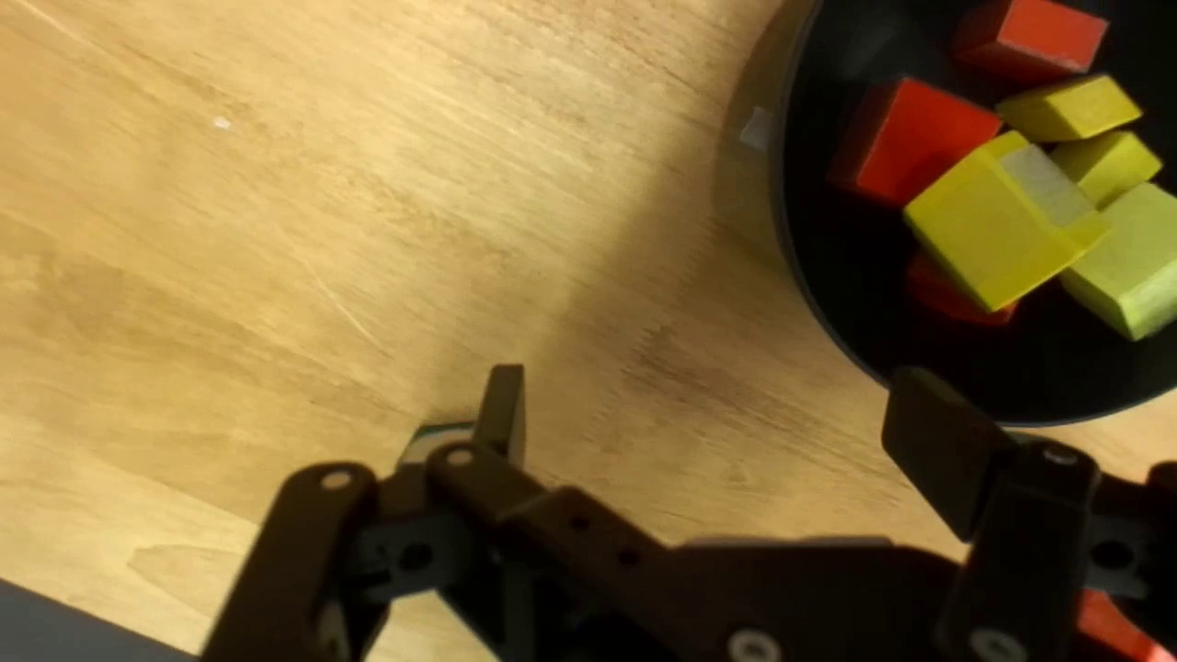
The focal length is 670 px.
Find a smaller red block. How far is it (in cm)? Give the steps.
Pixel: (933, 291)
Edge pixels: (907, 270), (1006, 324)
Span in pixels = √((1006 − 907)² + (324 − 270)²) = 113 px
True span ≈ 4.0 cm
Distance from the camera = focal length × true span / span in pixels = 670 × 4.0 / 113 = 23.7 cm
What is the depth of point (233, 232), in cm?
25.1
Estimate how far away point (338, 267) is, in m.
0.26
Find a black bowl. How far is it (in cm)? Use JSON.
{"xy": [1048, 370], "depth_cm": 22.4}
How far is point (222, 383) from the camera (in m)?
0.27
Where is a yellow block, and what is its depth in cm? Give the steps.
Pixel: (1060, 113)
Edge pixels: (1062, 85), (1076, 139)
Span in pixels = √((1076 − 1062)² + (139 − 85)²) = 56 px
True span ≈ 1.8 cm
Distance from the camera = focal length × true span / span in pixels = 670 × 1.8 / 56 = 21.5 cm
